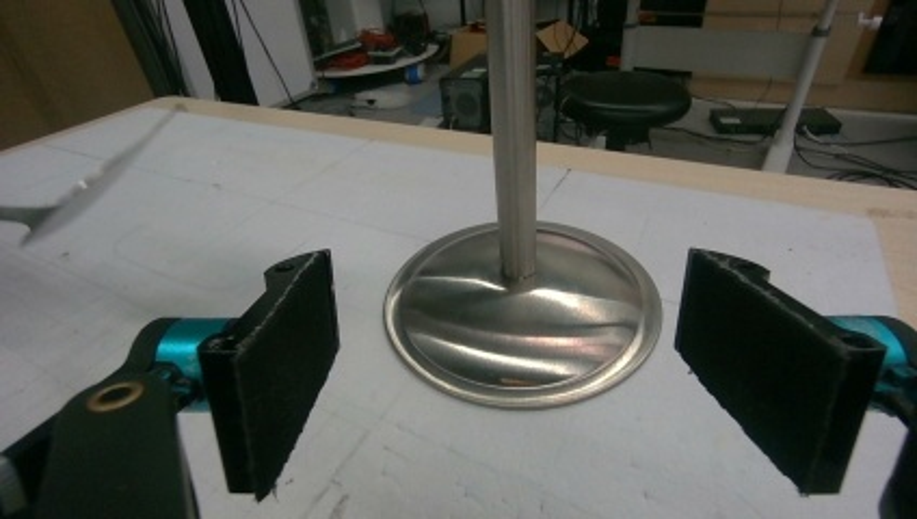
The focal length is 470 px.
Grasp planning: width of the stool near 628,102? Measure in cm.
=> About 28.0 cm, judging by the image.
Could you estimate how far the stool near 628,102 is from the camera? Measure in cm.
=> Roughly 106.6 cm from the viewpoint.
